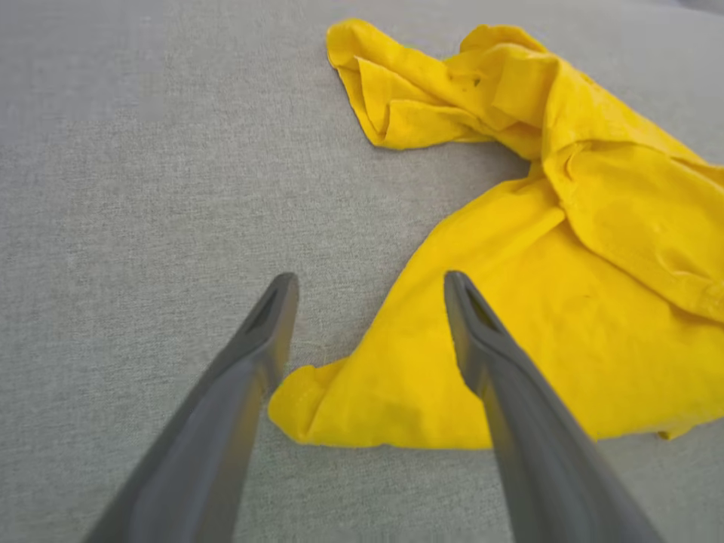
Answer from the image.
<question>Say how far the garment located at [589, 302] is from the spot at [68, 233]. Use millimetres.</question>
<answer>around 254 millimetres</answer>
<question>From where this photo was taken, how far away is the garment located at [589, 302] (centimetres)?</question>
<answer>around 18.2 centimetres</answer>
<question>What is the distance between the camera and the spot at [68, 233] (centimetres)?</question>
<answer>around 16.5 centimetres</answer>
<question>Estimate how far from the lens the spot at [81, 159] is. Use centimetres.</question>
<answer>around 18.1 centimetres</answer>
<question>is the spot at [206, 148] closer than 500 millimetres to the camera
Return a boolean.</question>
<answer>true</answer>
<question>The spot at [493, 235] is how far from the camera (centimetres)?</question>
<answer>around 18.8 centimetres</answer>
